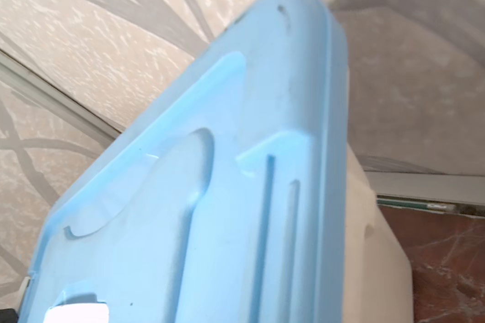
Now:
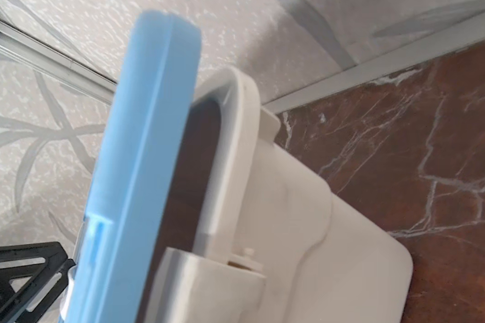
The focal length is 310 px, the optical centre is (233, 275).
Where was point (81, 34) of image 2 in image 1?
[43, 55]
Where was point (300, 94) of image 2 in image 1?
hidden
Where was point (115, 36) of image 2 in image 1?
[82, 70]
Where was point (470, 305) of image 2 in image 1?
out of view
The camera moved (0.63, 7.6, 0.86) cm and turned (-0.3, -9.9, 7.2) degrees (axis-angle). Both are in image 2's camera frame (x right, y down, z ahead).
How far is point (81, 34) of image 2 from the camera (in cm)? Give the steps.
Same point in image 1: (43, 55)
Lens distortion: small, but non-square pixels can throw off triangulation
Depth ≈ 44.5 cm
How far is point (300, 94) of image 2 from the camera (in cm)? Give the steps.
Same point in image 1: hidden, so can't triangulate
Depth ≈ 37.4 cm
